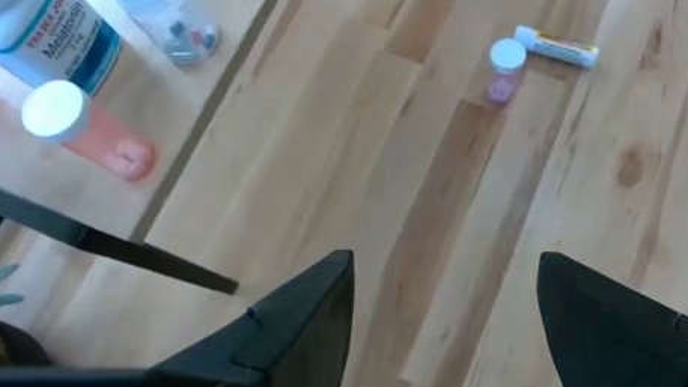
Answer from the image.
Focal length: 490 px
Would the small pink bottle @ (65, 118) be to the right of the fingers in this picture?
no

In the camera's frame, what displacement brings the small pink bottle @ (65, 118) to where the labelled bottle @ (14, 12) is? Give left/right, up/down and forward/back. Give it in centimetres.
left: 3.4 cm, up: 4.9 cm, forward: 1.6 cm

